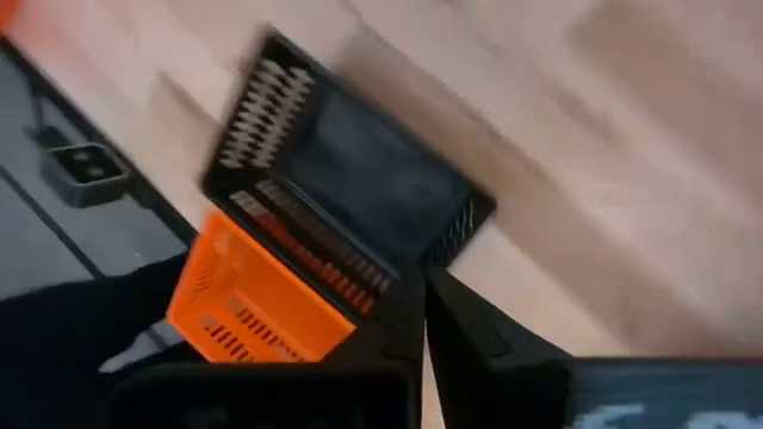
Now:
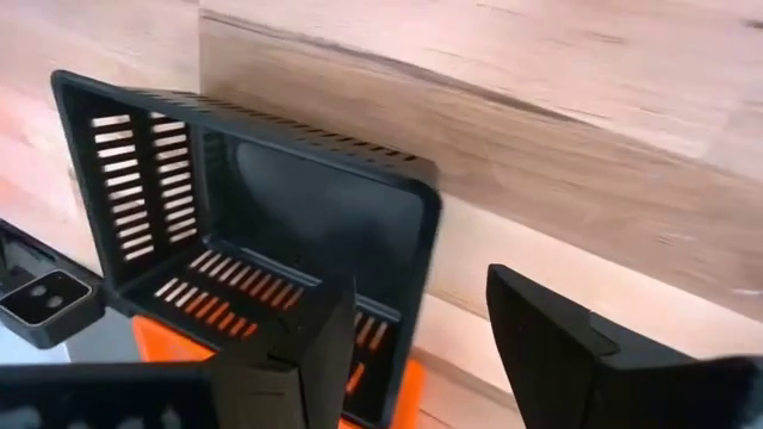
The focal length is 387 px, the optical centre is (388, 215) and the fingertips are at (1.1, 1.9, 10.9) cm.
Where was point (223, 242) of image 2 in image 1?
[284, 178]
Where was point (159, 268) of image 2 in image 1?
[238, 180]
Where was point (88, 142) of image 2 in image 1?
[250, 74]
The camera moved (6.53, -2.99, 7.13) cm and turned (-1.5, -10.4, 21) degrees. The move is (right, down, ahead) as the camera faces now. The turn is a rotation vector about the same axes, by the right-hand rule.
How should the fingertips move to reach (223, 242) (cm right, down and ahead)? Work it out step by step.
Match in image 1: (284, 178)
Lens distortion: small
Without the rotation = (284, 178) rotated by (1.5, 10.4, -21) degrees = (347, 195)
Disparity in x = 347 - 223 = 124 px
Pixels from centre = 347 - 388 = -41 px
Depth = (focal length · move right - pixels from centre · move ahead) / disparity = (387 · 6.53 - (-41) · 7.13) / 124 = (2527.11 - (-292.33)) / 124 = 2819.44 / 124 = 22.7 cm
Right of the camera = (x - centre x) · depth / focal length = (223 - 388) · 22.7 / 387 = -9.7 cm
Down from the camera = (y - centre y) · depth / focal length = (242 - 215) · 22.7 / 387 = 1.6 cm
From the fingertips = (right, down, depth) - fingertips = (-9.7, 1.6, 22.7) - (1.1, 1.9, 10.9) = (-10.8, -0.3, 11.8) cm
Between the fingers? no
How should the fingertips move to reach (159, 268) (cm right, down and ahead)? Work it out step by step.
Match in image 1: (238, 180)
Lens distortion: small
Without the rotation = (238, 180) rotated by (1.5, 10.4, -21) degrees = (309, 213)
Disparity in x = 309 - 159 = 150 px
Pixels from centre = 309 - 388 = -79 px
Depth = (focal length · move right - pixels from centre · move ahead) / disparity = (387 · 6.53 - (-79) · 7.13) / 150 = (2527.11 - (-563.27)) / 150 = 3090.38 / 150 = 20.6 cm
Right of the camera ≈ -12.4 cm
Down from the camera ≈ 2.9 cm
From the fingertips = (right, down, depth) - fingertips = (-12.4, 2.9, 20.6) - (1.1, 1.9, 10.9) = (-13.5, 1.0, 9.7) cm
Between the fingers? no
